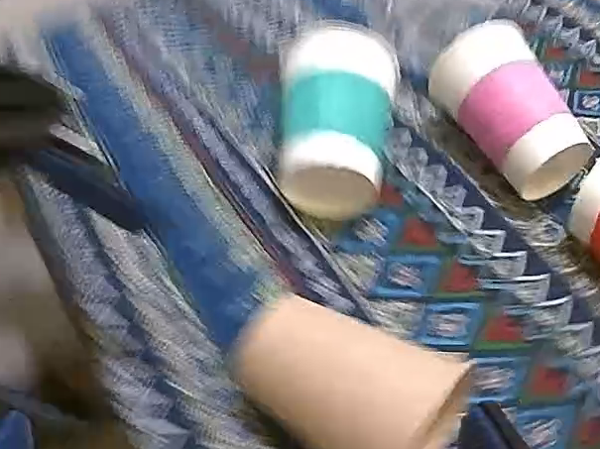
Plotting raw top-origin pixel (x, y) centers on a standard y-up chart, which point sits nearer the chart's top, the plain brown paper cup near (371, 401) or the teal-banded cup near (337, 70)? the plain brown paper cup
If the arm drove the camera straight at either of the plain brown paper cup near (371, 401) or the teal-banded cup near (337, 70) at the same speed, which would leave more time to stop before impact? the teal-banded cup
